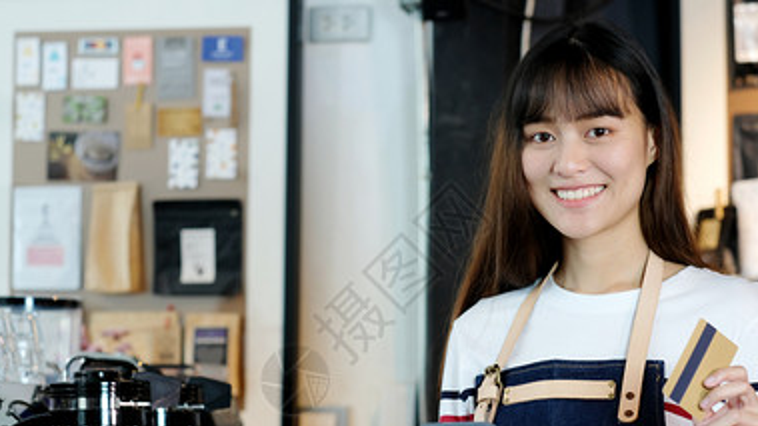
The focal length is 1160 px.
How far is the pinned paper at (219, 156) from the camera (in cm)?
276.4
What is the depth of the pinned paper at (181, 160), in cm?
277.1
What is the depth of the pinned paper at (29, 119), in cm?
282.6
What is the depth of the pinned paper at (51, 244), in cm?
281.8
